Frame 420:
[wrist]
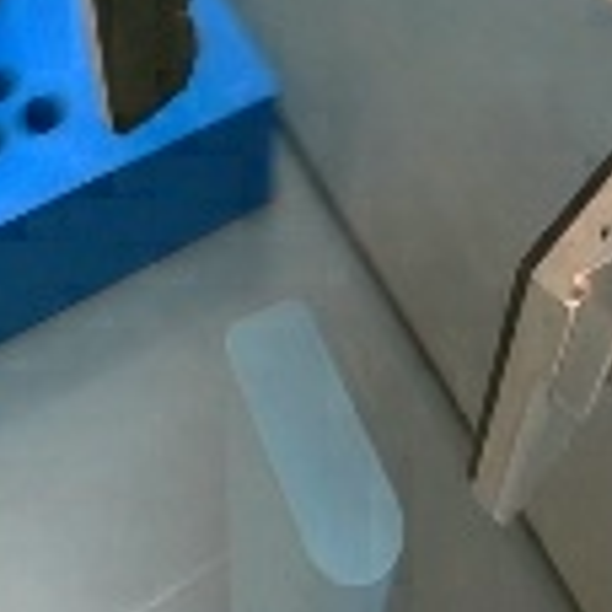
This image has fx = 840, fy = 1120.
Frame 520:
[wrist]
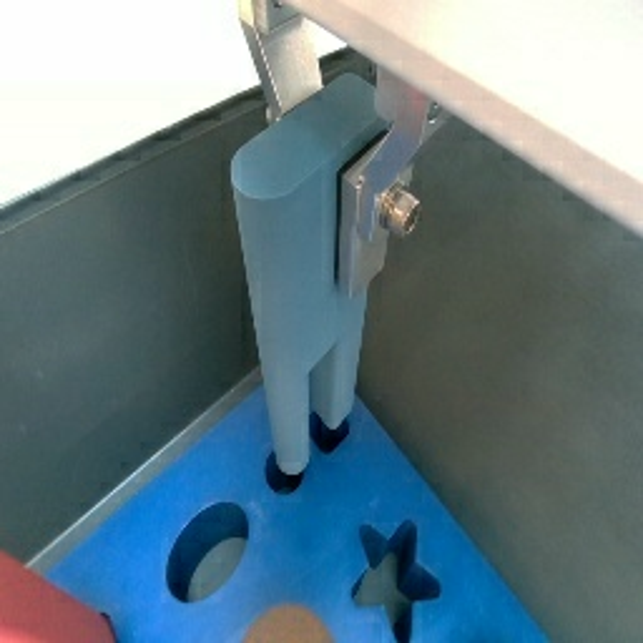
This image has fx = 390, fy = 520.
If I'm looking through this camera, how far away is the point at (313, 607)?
approx. 192 mm
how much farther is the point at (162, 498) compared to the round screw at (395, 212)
approx. 100 mm
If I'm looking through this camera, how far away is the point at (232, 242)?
approx. 265 mm
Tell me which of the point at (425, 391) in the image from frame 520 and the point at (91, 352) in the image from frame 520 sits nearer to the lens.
the point at (91, 352) in the image from frame 520
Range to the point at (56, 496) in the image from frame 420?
approx. 324 mm
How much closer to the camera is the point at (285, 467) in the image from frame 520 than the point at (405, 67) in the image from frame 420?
165 mm
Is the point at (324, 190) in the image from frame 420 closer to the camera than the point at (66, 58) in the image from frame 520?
no
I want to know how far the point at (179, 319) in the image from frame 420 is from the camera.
approx. 370 mm
